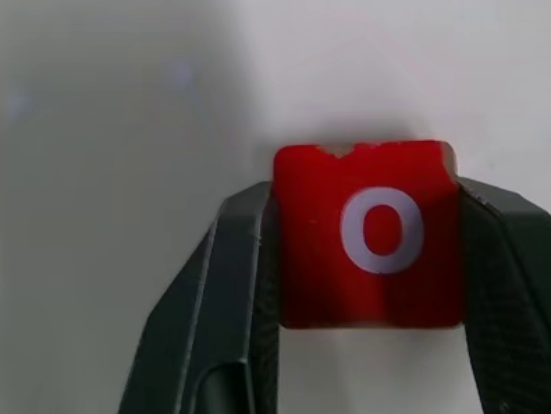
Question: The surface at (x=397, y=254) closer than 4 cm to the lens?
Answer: No.

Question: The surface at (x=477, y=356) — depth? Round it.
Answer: 9 cm.

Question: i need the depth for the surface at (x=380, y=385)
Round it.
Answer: 9 cm.

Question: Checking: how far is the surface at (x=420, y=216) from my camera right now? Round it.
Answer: 9 cm.

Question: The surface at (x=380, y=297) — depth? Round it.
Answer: 9 cm.

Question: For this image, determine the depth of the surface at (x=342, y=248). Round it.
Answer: 9 cm.

